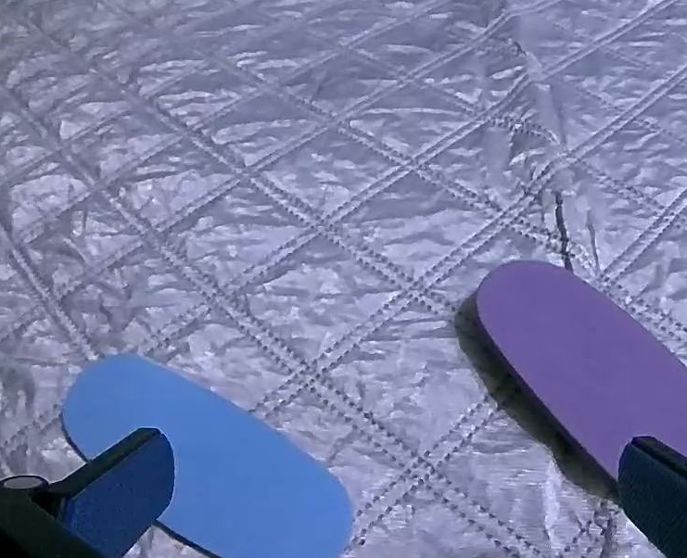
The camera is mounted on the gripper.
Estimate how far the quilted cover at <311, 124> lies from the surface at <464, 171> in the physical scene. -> 81 millimetres
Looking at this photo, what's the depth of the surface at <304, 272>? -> 263 millimetres
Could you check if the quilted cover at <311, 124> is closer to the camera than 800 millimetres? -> yes
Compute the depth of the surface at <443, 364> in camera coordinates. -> 228 millimetres
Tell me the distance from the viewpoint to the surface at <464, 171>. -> 293 millimetres
